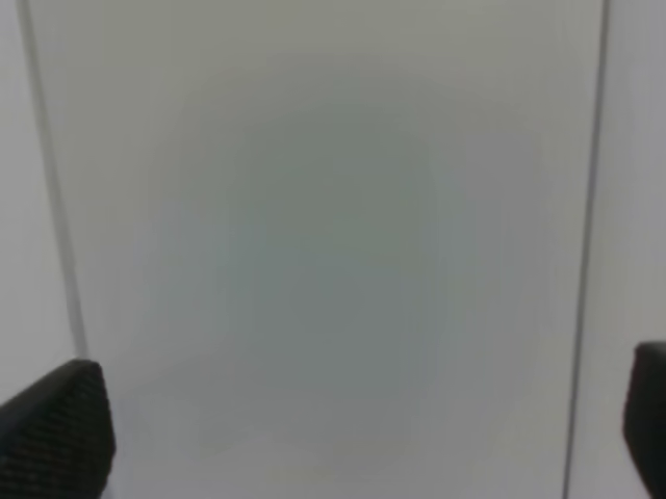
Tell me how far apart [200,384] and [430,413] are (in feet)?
0.57

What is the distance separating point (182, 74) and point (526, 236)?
0.26m

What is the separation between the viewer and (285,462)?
0.50m

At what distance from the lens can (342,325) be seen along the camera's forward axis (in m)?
0.47

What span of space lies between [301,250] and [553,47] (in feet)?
0.71

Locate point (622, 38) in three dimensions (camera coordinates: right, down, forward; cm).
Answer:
(19.3, -13.7, 42.5)

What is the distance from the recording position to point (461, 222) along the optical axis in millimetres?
449

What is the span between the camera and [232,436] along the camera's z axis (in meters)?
0.49

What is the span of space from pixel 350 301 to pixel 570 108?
0.664 ft

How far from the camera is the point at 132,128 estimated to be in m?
0.42

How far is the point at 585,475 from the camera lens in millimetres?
496

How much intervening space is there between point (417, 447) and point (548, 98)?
0.900 feet

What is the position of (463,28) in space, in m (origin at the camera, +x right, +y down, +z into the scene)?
(0.086, -0.141, 0.418)

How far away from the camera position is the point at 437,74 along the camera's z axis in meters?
0.42

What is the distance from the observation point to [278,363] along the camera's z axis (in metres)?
0.47

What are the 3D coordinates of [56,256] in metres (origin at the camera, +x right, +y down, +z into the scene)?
(-0.193, 0.009, 0.448)

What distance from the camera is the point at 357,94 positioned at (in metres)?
0.42

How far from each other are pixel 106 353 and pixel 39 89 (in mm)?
190
